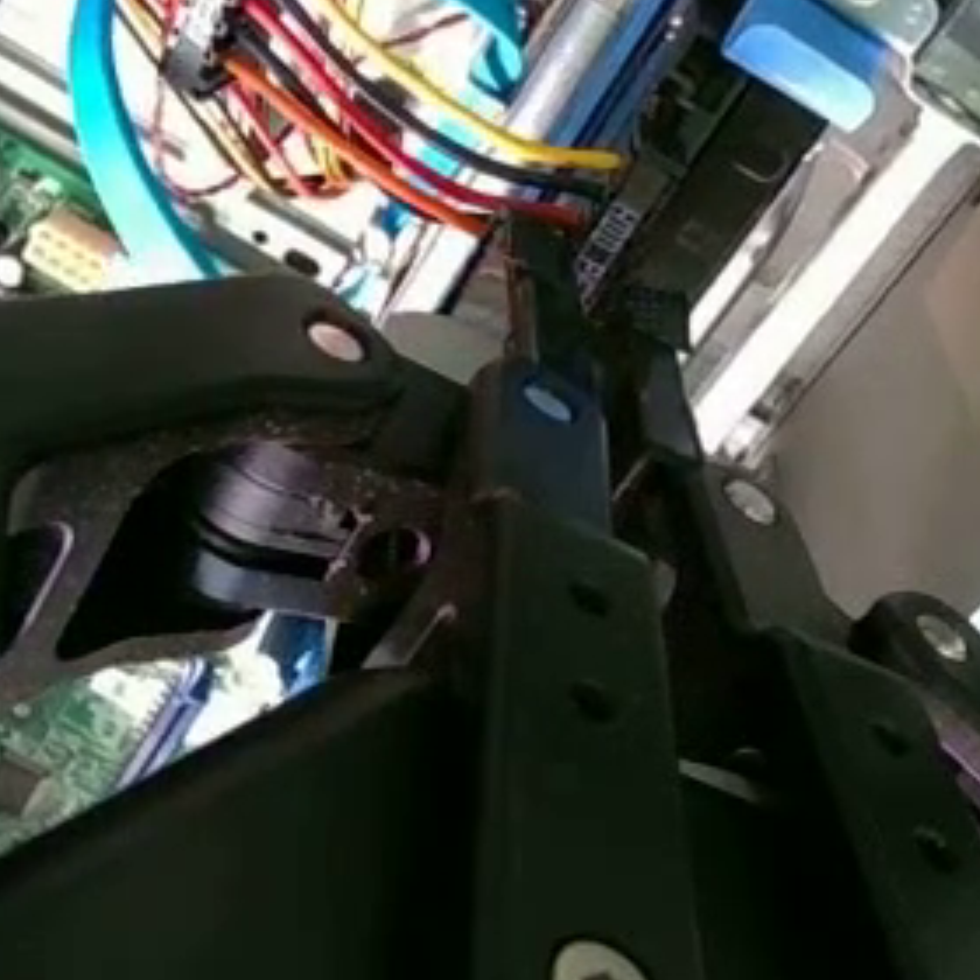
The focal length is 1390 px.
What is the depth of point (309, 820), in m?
0.075
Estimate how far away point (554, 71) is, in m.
0.166
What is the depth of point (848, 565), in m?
0.271
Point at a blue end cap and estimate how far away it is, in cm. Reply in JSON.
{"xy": [792, 40], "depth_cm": 14.5}
